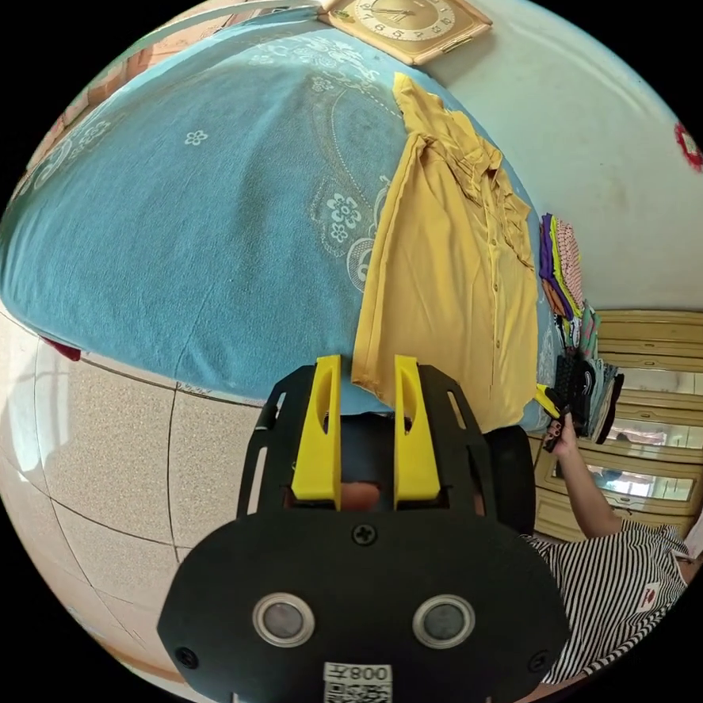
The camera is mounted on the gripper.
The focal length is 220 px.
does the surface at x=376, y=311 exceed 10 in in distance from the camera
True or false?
False
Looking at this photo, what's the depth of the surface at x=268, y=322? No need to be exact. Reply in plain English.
The camera is separated from the surface at x=268, y=322 by 7 in.
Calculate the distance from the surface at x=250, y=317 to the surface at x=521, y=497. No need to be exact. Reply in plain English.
The vector from the surface at x=250, y=317 to the surface at x=521, y=497 has a length of 26 in.
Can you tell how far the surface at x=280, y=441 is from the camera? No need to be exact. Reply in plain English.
The distance from the camera to the surface at x=280, y=441 is 3 in.
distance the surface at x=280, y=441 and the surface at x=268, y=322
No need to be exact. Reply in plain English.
Taking depth into account, the surface at x=280, y=441 and the surface at x=268, y=322 are 5 in apart.
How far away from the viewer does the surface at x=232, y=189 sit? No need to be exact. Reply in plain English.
Along the camera's viewing axis, the surface at x=232, y=189 is 6 in out.
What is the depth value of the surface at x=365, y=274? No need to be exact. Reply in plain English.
The distance from the camera to the surface at x=365, y=274 is 9 in.
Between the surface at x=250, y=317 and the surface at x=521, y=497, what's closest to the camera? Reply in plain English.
Of the surface at x=250, y=317 and the surface at x=521, y=497, nearest the camera position is the surface at x=250, y=317.
